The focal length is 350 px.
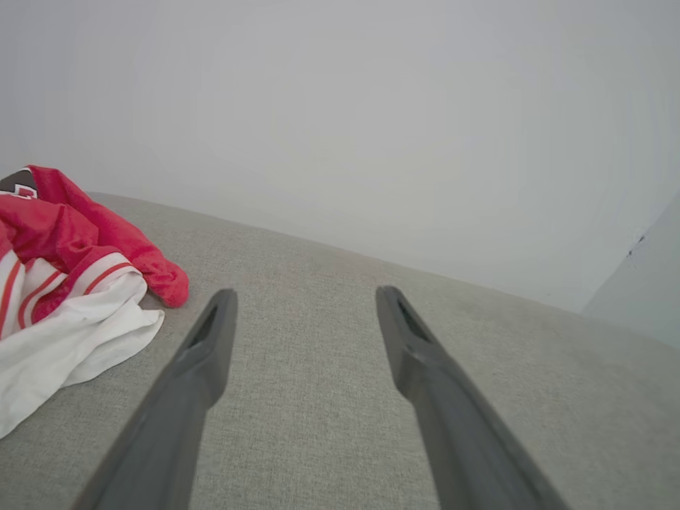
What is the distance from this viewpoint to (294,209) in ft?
2.023

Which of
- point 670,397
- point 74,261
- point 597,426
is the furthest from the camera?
point 670,397

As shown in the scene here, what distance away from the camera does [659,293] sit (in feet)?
2.981

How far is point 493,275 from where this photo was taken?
74.3 centimetres

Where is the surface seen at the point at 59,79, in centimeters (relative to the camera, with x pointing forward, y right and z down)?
(47.9, -43.0, -27.1)

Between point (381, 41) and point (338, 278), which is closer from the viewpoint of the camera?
point (338, 278)

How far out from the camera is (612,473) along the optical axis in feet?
0.925

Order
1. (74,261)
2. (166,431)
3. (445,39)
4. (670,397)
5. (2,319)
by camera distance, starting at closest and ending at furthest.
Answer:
(166,431) < (2,319) < (74,261) < (670,397) < (445,39)

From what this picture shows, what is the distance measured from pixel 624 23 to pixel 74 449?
83.1 cm

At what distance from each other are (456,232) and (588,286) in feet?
1.150

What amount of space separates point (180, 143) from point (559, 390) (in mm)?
595

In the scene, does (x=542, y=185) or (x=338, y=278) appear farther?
(x=542, y=185)

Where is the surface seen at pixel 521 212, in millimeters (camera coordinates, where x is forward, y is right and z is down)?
(680, 340, -79)

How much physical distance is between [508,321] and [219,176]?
47.9 centimetres

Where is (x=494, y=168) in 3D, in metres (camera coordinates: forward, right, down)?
(0.629, 0.270, -0.152)

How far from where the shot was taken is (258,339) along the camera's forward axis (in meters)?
0.281

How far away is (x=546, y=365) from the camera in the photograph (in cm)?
37.8

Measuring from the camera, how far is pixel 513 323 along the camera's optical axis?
43.5cm

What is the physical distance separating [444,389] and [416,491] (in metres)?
0.196

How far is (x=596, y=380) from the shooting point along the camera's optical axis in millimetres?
386

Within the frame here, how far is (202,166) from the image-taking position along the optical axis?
1.841 feet

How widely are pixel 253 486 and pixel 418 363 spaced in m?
0.172

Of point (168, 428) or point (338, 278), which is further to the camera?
point (338, 278)
